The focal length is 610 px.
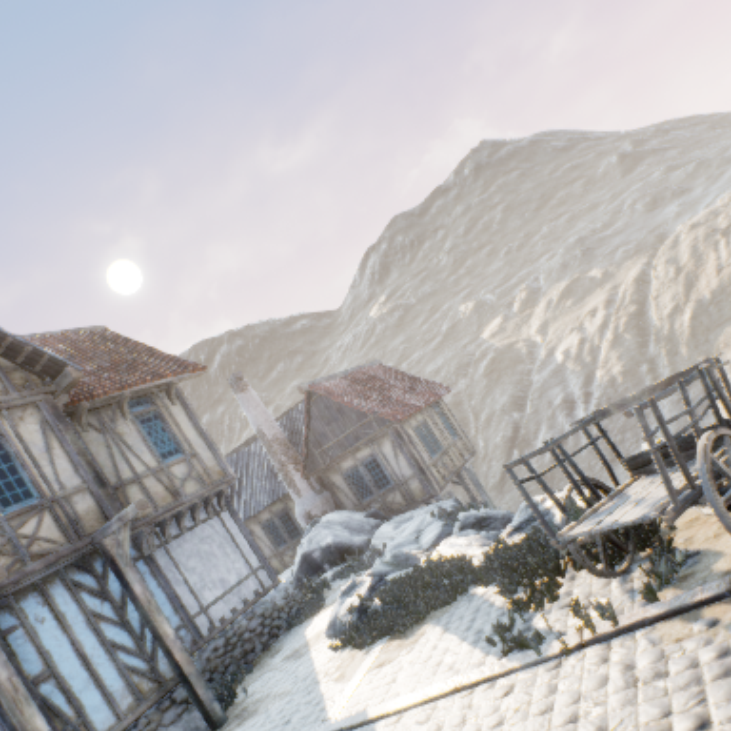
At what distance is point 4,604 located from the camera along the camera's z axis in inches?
351

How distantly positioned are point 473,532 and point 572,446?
3473cm

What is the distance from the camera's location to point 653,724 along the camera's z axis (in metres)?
4.16

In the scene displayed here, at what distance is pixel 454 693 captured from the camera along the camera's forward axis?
628cm

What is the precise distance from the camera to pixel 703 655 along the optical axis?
182 inches

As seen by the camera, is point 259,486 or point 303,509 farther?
point 259,486

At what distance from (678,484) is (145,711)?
29.6 feet

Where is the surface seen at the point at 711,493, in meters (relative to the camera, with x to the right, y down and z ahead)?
(3.08, 1.19, 5.47)

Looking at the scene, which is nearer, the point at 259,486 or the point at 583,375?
the point at 259,486

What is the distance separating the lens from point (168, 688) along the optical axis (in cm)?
1004

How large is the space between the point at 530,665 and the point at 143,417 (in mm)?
11319

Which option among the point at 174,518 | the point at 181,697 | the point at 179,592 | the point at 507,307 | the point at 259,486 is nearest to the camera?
the point at 181,697

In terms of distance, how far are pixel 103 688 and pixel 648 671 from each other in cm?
850

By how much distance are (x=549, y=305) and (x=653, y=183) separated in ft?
89.8

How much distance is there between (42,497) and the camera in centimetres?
1025

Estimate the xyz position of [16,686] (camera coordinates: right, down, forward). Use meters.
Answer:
(-5.01, 4.60, 7.94)

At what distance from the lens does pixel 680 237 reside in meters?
55.5

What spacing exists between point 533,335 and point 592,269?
10186mm

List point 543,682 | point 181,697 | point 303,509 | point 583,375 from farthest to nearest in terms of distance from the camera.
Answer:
1. point 583,375
2. point 303,509
3. point 181,697
4. point 543,682

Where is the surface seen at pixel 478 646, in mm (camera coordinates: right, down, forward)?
(1397, 3490, 7141)

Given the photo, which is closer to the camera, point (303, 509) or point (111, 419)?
point (111, 419)

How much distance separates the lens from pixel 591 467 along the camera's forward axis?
136ft

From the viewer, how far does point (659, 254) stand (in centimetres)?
5617
